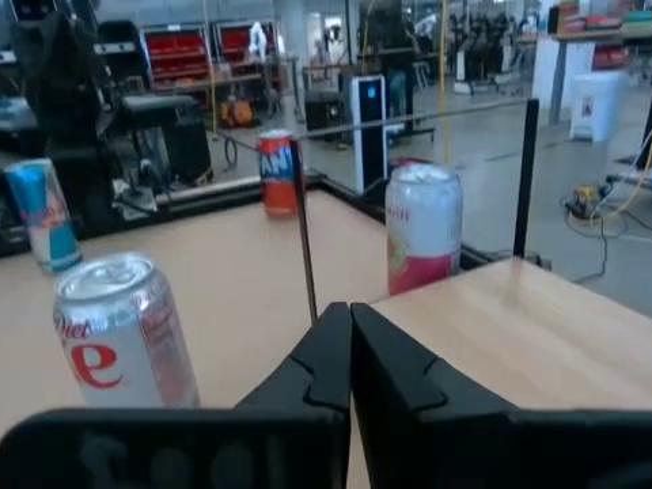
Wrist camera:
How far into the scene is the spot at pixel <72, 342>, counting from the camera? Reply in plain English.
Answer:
In this image, the depth of the spot at pixel <72, 342> is roughly 222 mm.
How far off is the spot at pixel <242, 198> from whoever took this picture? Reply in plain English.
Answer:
The camera sees the spot at pixel <242, 198> at a depth of 754 mm.
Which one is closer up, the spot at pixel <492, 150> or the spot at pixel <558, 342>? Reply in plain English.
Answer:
Out of the spot at pixel <492, 150> and the spot at pixel <558, 342>, closest to the camera is the spot at pixel <558, 342>.
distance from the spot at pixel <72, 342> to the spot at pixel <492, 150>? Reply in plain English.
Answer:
The distance of the spot at pixel <72, 342> from the spot at pixel <492, 150> is about 4124 mm.
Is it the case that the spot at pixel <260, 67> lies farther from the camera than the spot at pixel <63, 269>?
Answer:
Yes.
